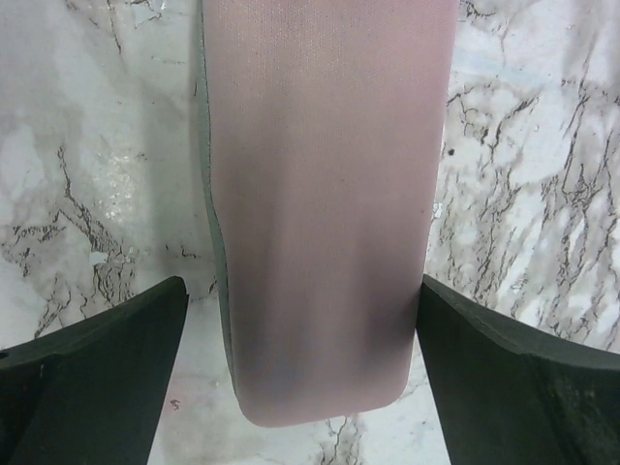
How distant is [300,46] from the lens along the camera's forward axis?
103 millimetres

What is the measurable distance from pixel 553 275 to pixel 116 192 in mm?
215

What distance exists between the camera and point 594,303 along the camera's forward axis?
0.215 meters

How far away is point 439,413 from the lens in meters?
0.119

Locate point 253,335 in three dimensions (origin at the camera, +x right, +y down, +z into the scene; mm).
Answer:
(-20, 34, 127)

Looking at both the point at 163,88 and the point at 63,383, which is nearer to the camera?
the point at 63,383

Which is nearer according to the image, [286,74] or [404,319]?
[286,74]

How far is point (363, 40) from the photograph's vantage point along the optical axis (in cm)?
10.5

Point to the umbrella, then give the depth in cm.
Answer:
[325, 194], 11.6 cm

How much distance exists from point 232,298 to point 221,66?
7.0 cm

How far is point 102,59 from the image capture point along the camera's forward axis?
0.130 metres

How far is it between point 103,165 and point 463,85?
14.7 cm

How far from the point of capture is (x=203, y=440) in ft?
0.644

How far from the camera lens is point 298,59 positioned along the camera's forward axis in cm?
10.4

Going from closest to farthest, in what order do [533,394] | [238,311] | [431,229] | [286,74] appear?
1. [533,394]
2. [286,74]
3. [238,311]
4. [431,229]

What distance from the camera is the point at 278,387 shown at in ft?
0.441

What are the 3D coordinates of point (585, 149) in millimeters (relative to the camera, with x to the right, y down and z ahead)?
(129, -40, 178)

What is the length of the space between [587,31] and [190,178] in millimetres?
176
